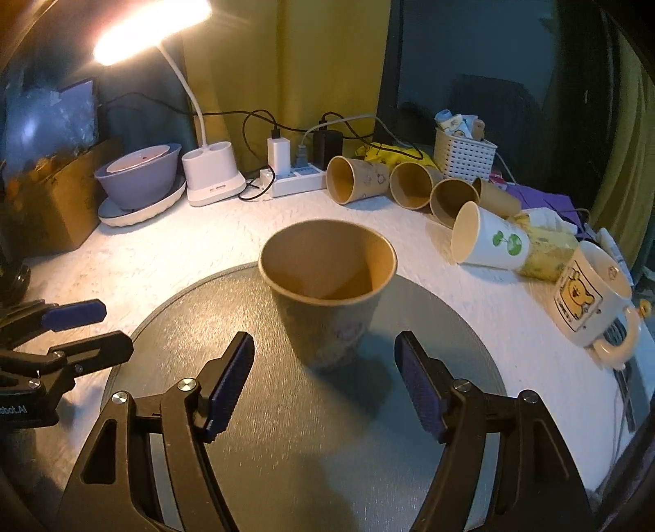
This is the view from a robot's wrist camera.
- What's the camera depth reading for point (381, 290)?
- 11.4 centimeters
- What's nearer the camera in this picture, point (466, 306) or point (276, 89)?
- Point (466, 306)
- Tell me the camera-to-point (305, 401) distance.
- 14.6 centimeters
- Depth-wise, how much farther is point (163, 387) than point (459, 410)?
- 8.0 centimeters
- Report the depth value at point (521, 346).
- 17.2 centimeters
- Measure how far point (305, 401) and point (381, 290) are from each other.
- 9.1 centimeters
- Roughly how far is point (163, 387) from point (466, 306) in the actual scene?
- 27.0 centimeters
